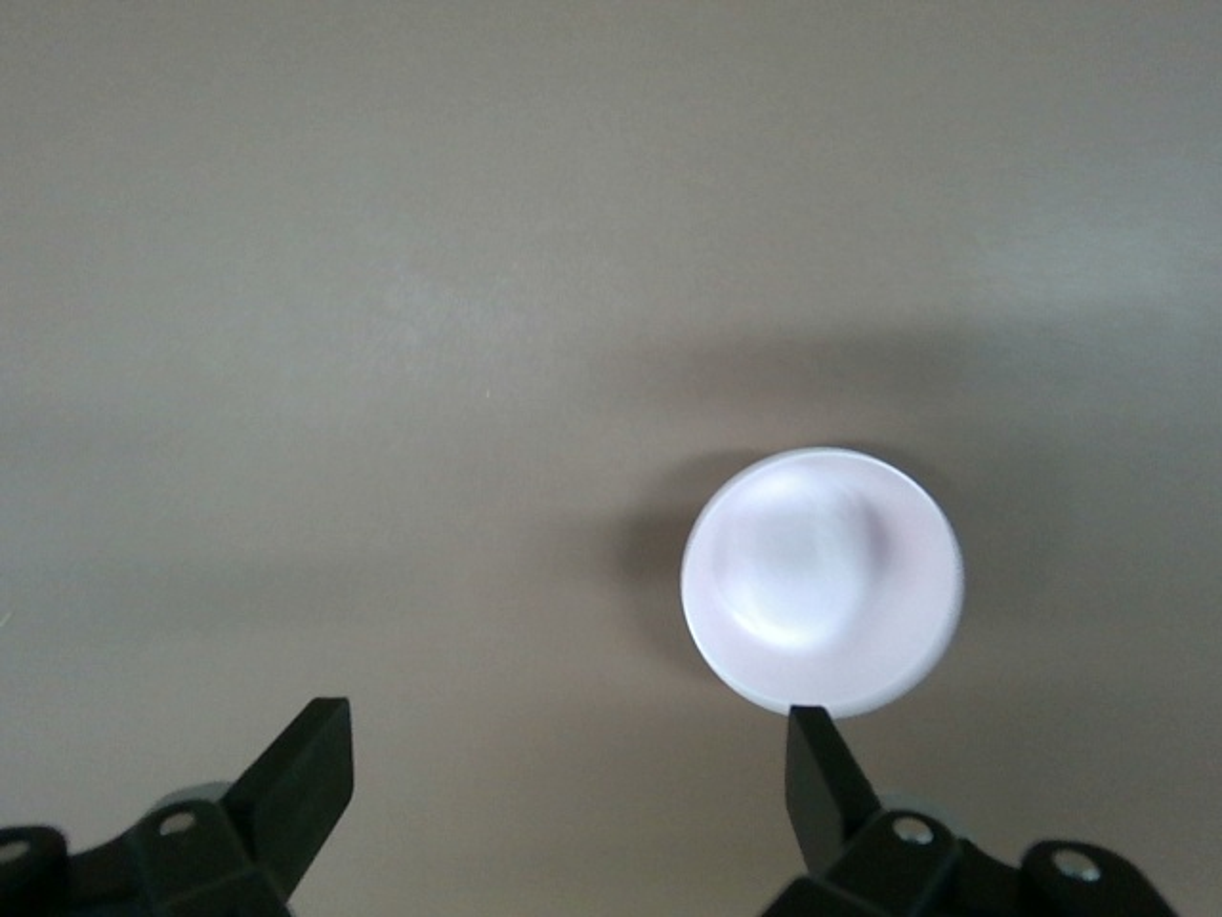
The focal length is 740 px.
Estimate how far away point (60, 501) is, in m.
0.372
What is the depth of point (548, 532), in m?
0.364
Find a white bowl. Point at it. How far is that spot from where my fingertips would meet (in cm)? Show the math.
Where the fingertips would meet: at (570, 746), depth: about 16.4 cm
White bowl: at (821, 562), depth: about 35.4 cm
Forward = object depth - fingertip depth = 35.4 - 16.4 = 19.0 cm
Right of the fingertips: about 10.8 cm
Down from the fingertips: about -1.6 cm
Straight-line distance = sqrt(forward^2 + right^2 + down^2) = sqrt(19.0^2 + 10.8^2 + (-1.6)^2) = 21.9 cm
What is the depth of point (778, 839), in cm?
38.1
